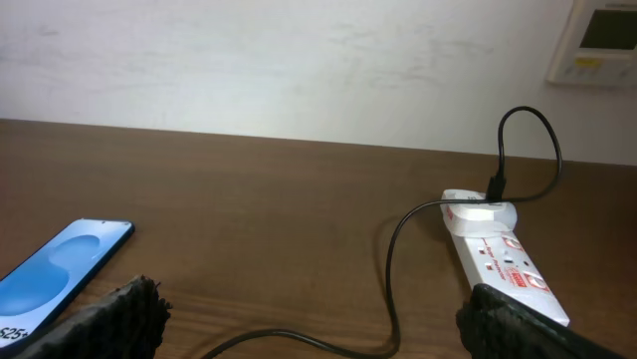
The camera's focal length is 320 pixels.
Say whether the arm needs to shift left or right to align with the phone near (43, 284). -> left
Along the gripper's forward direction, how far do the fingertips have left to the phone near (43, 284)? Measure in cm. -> 15.1
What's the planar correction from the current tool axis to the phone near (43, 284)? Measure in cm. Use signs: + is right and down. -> (-24.9, 13.7)
